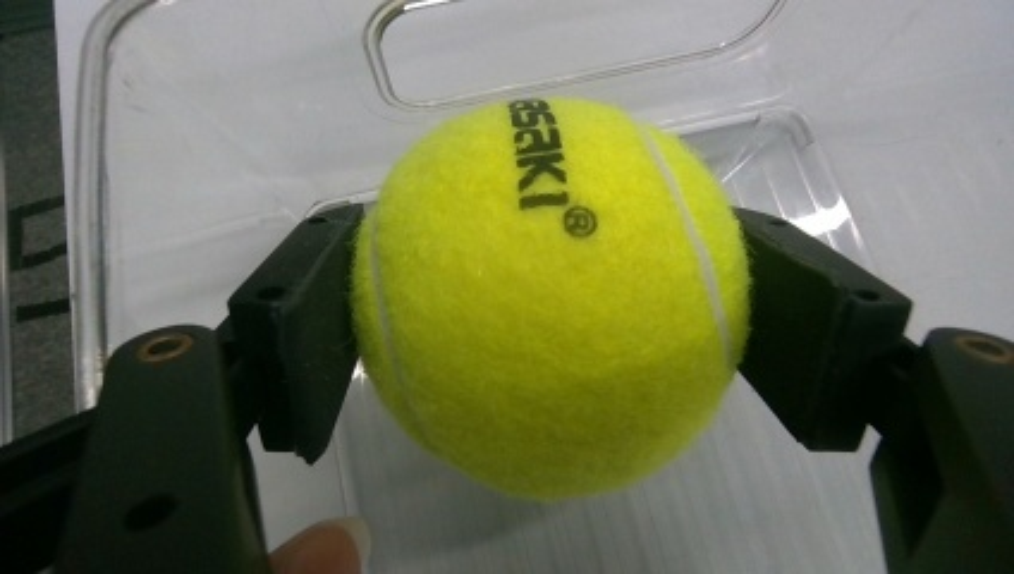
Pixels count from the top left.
**Question:** narrower than 3 centimetres, the tennis ball?
[A] No [B] Yes
**Answer:** A

**Question:** Estimate how far from the lens the tennis ball is.
[A] 7.3 centimetres [B] 3.1 centimetres [C] 2.0 centimetres [D] 4.8 centimetres
**Answer:** A

